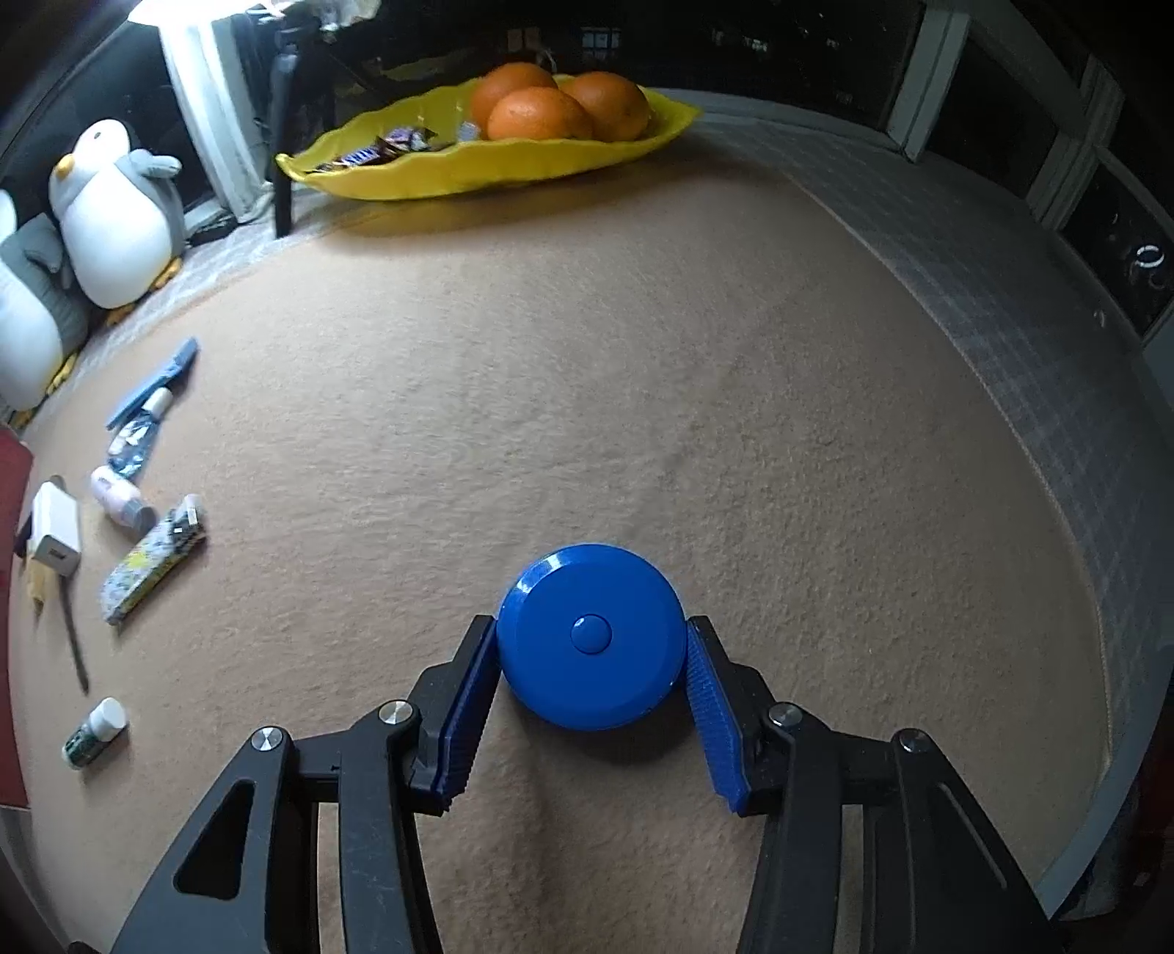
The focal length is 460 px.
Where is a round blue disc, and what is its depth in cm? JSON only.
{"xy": [593, 624], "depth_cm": 11.2}
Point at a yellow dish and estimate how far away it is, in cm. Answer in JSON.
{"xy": [467, 166], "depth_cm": 19.2}
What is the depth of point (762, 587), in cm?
14.5
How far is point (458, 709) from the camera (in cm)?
8.0
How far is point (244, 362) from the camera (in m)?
0.18
